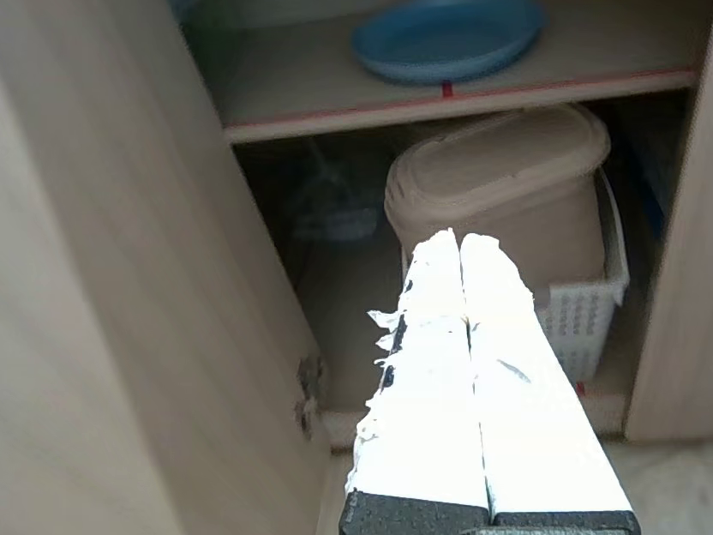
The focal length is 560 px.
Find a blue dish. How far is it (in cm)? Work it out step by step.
Pixel: (447, 38)
Edges: (353, 48), (542, 25)
Apparent span = sqrt((542 - 353)**2 + (48 - 25)**2) = 190 px
Actual span ~ 19.5 cm
Depth = focal length * actual span / apparent span = 560 * 19.5 / 190 = 57.5 cm
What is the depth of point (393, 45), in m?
0.609
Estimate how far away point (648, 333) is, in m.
0.573
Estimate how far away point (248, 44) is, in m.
0.674
